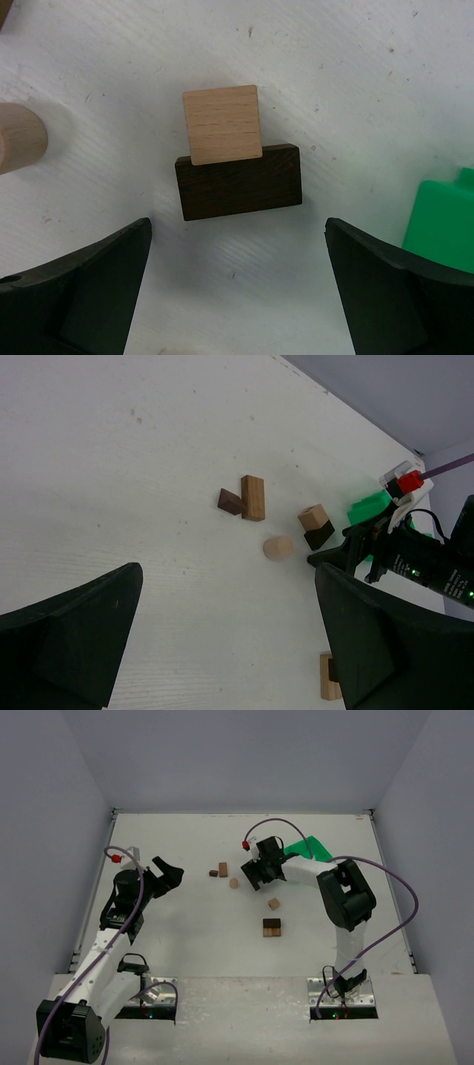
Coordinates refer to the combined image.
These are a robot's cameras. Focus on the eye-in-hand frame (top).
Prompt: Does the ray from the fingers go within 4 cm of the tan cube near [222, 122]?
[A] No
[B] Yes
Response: A

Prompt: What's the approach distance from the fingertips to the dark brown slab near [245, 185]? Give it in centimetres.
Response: 0.7 cm.

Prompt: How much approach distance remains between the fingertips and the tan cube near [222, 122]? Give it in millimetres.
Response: 11 mm.

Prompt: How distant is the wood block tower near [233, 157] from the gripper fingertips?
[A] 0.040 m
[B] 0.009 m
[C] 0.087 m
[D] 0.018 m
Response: A

